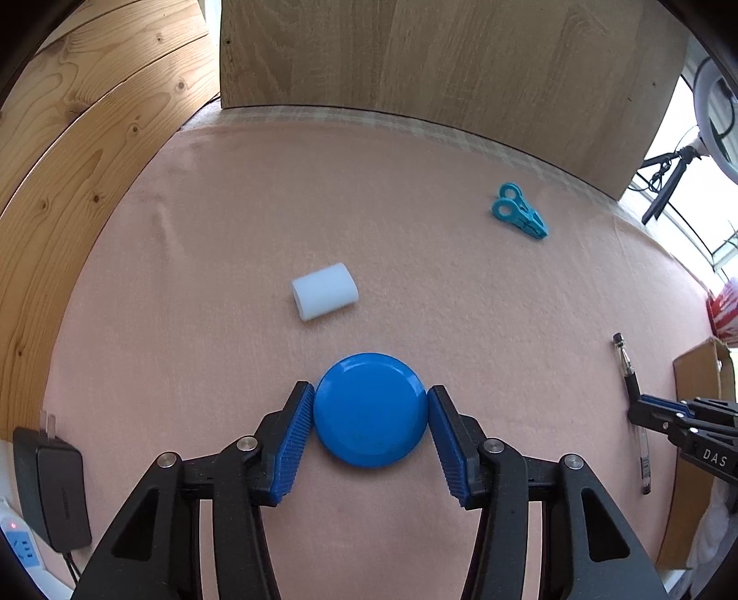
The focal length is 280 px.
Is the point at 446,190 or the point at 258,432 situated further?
the point at 446,190

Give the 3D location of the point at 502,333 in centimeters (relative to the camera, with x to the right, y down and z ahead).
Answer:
(7.7, 1.1, 15.3)

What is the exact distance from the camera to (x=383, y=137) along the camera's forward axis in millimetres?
217

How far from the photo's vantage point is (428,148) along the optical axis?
22.1cm

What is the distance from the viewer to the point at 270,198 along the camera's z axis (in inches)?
6.67

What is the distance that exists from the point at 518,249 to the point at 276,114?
25.5 cm

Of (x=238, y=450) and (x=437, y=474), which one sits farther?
(x=437, y=474)

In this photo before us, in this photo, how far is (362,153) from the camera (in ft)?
0.666

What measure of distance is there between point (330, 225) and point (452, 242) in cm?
7.8

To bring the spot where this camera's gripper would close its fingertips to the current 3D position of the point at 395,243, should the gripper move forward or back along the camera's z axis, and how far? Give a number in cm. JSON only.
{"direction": "forward", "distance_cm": 3.7}

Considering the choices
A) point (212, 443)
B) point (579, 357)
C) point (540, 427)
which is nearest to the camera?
point (212, 443)

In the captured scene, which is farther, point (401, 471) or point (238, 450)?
point (401, 471)

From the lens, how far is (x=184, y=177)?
0.170 m

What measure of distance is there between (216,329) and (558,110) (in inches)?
15.15

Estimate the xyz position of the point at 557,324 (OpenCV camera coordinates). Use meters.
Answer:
(0.127, 0.006, 0.163)

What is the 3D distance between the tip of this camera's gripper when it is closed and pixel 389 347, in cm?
2.3

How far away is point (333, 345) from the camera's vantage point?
13.6cm

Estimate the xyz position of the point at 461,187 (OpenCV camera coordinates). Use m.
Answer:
(0.072, -0.102, 0.203)

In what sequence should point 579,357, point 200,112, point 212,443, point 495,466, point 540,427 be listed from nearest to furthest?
point 495,466, point 212,443, point 540,427, point 579,357, point 200,112

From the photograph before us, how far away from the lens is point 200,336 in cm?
12.7

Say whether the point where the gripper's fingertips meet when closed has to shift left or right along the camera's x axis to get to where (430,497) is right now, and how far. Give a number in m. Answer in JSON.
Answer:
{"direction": "right", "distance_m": 0.028}

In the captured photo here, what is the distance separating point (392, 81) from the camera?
0.212m

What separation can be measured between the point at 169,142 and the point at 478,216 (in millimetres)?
296

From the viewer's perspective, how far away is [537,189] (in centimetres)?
22.8

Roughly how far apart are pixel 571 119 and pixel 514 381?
1.033ft

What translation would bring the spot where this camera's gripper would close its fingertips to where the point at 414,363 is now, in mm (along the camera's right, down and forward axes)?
(22, -11, 8)

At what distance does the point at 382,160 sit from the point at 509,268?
0.418ft
